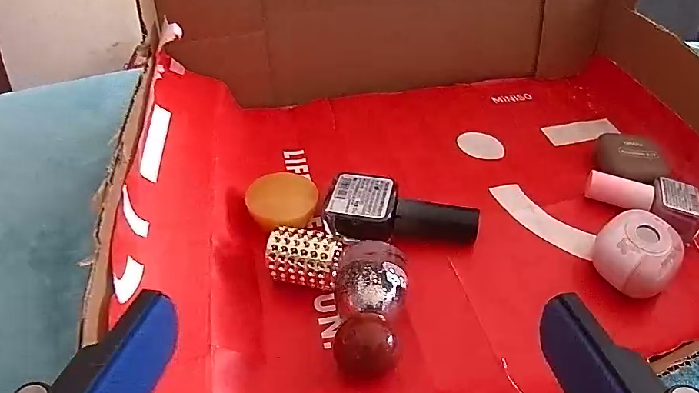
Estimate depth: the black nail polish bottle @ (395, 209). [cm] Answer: 23 centimetres from the camera.
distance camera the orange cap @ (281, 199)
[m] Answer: Around 0.23 metres.
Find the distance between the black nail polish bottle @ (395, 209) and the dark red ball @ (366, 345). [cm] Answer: approx 8 centimetres
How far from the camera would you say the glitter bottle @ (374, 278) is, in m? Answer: Close to 0.18 metres.
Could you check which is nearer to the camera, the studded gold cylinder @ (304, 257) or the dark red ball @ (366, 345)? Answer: It's the dark red ball.
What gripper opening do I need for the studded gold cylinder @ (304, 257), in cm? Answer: I'd put it at 3 centimetres.
